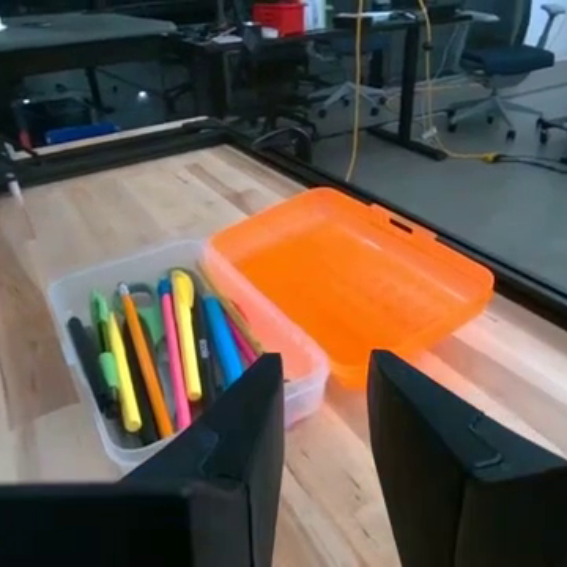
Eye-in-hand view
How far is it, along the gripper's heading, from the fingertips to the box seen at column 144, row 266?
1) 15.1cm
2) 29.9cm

2)

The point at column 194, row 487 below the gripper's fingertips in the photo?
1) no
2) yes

2)

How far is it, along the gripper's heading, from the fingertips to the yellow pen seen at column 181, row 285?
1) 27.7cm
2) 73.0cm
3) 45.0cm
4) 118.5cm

1)

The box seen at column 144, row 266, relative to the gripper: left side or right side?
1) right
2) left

2)

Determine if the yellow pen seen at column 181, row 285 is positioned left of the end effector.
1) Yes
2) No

1)

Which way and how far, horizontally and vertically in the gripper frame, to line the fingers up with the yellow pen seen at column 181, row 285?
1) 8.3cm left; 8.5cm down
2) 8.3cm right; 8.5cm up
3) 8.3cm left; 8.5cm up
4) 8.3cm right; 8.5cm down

1)

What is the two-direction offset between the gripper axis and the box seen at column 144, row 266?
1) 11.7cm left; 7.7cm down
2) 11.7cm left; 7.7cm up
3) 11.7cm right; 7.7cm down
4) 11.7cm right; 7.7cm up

1)

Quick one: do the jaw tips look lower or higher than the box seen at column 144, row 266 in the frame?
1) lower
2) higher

1)

